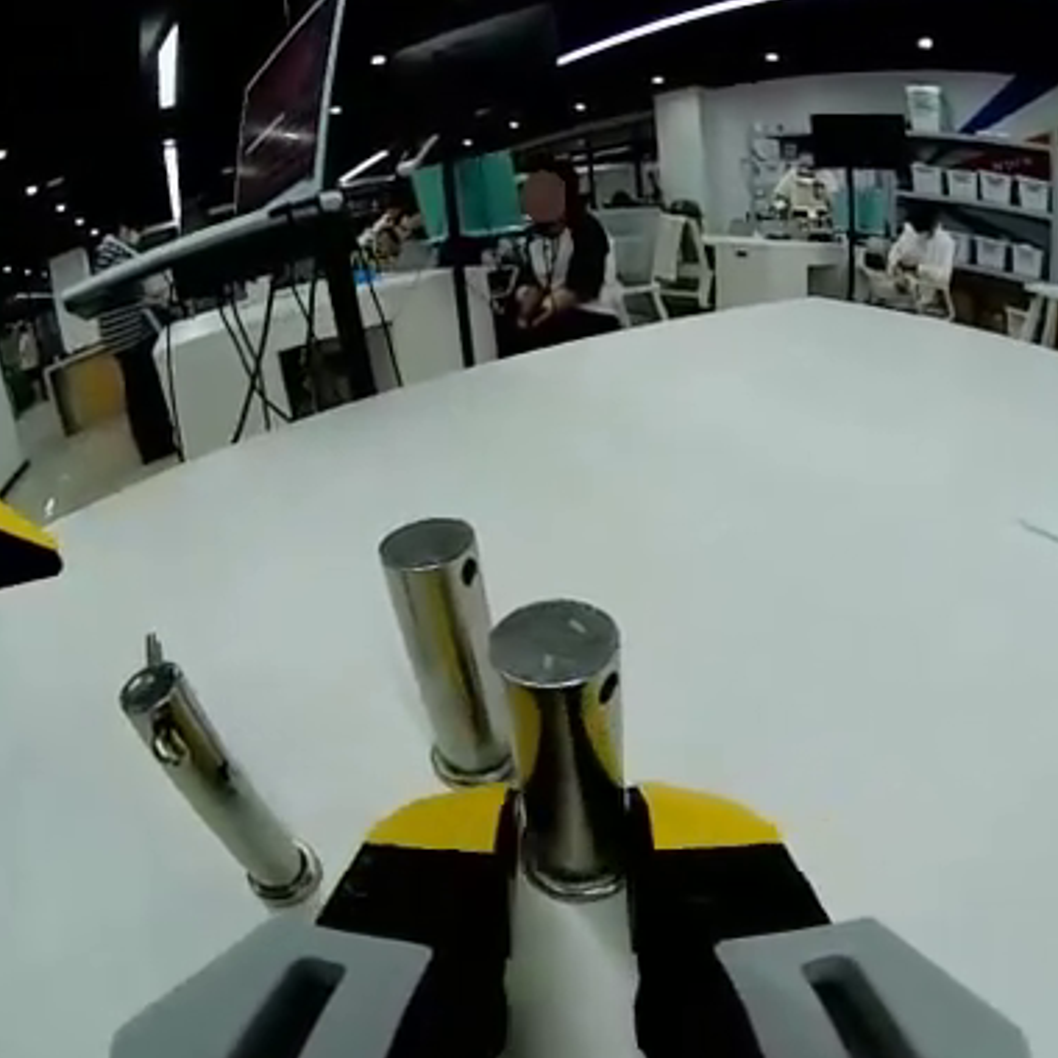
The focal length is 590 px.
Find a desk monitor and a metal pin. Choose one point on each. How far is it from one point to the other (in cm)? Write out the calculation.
Desk monitor: pixel (285, 123), depth ~ 46.2 cm
Metal pin: pixel (555, 652), depth ~ 8.4 cm
Offset in the image plane ~ 51.1 cm
Depth offset = 46.2 - 8.4 = 37.8 cm
Straight-line distance = sqrt(offset in the image plane**2 + depth offset**2) = sqrt(51.1**2 + 37.8**2) = 63.6 cm
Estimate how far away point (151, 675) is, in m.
0.083
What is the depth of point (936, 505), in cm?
22.8
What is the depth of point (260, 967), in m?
0.048
